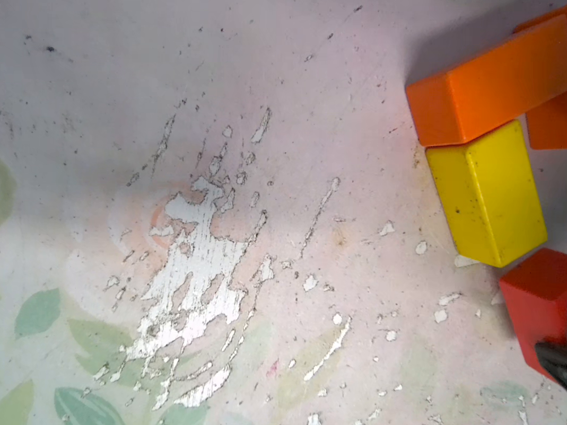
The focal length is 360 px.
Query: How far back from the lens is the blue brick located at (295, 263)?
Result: There isn't a blue brick in this view.
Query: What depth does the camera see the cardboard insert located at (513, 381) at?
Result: I can't tell, because I don't see any cardboard insert.
Query: Point to a yellow brick, then give the depth in mm.
Result: (483, 191), 169 millimetres
